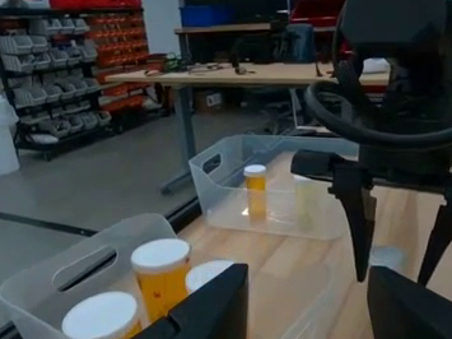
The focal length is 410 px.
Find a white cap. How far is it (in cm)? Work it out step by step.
Location: (161, 255)
Edges: (131, 261), (190, 250)
Span in pixels = sqrt((190 - 131)^2 + (261 - 250)^2) = 60 px
Physical span: about 4.6 cm
Depth = focal length * physical span / span in pixels = 410 * 4.6 / 60 = 31.4 cm
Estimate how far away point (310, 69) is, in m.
2.511
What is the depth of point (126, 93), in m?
5.081
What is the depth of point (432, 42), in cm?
22.1
